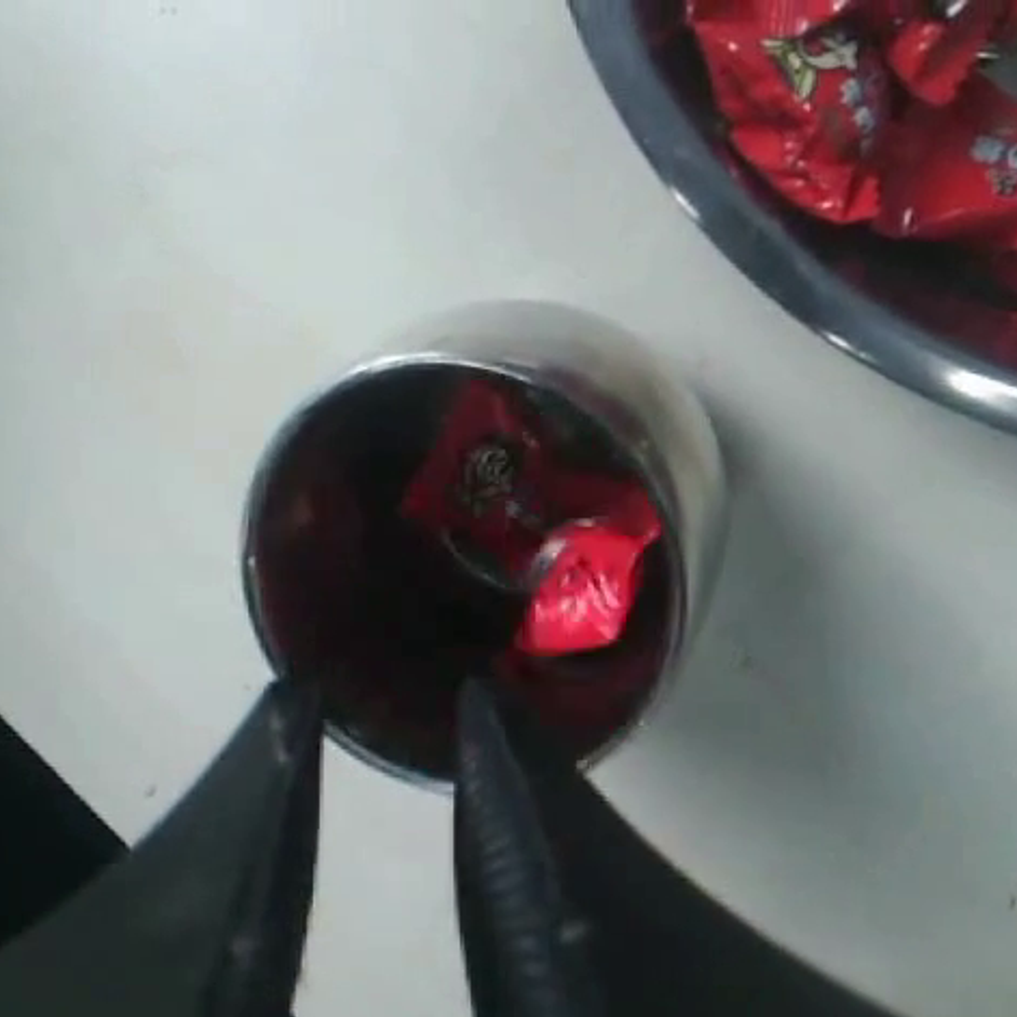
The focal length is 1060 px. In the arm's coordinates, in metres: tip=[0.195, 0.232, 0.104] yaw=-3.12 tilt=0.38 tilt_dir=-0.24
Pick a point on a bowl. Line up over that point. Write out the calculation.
Bowl: at (907, 307)
Where the gripper would land: (584, 501)
Offset right in the image ≈ 0.053 m
Offset up in the image ≈ 0.047 m
Image right, in the arm's axes = (cos(yaw), sin(yaw)) = (cos(-3.12), sin(-3.12)) = (-1.000, -0.022)
Image up, in the arm's axes = (-sin(yaw), cos(yaw)) = (0.022, -1.000)
Move = offset right * image right + offset up * image up = 0.053 * (-1.000, -0.022) + 0.047 * (0.022, -1.000) = (-0.052, -0.048) m
Target = tip + move = (0.195, 0.232) + (-0.052, -0.048) = (0.143, 0.184) m
Distance to move = sqrt((-0.052)^2 + (-0.048)^2) = 0.071 m
Lined up already (within 0.02 m)? 0.071 >= 0.02, so no
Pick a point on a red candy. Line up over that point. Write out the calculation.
Red candy: at (802, 98)
Where the gripper would land: (584, 501)
Offset right in the image ≈ 0.034 m
Offset up in the image ≈ 0.077 m
Image right, in the arm's axes = (cos(yaw), sin(yaw)) = (cos(-3.12), sin(-3.12)) = (-1.000, -0.022)
Image up, in the arm's axes = (-sin(yaw), cos(yaw)) = (0.022, -1.000)
Move = offset right * image right + offset up * image up = 0.034 * (-1.000, -0.022) + 0.077 * (0.022, -1.000) = (-0.032, -0.078) m
Target = tip + move = (0.195, 0.232) + (-0.032, -0.078) = (0.163, 0.154) m
Distance to move = sqrt((-0.032)^2 + (-0.078)^2) = 0.084 m
Lined up already (within 0.02 m)? 0.084 >= 0.02, so no
